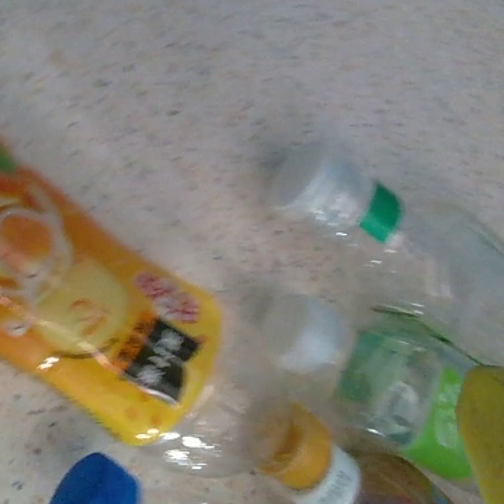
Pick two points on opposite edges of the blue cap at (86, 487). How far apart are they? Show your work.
Real size: about 3.0 cm
Edge pixels: (57, 487), (140, 487)
Size in pixels = 140 - 57 = 83 px
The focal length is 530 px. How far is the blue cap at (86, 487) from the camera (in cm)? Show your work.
Depth = focal length * real size / size in pixels = 530 * 3.0 / 83 = 19.2 cm
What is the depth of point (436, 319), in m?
0.246
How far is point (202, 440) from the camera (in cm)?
19.0
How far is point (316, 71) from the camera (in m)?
0.279
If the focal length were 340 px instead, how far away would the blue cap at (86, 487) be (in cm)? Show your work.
Depth = focal length * real size / size in pixels = 340 * 3.0 / 83 = 12.3 cm
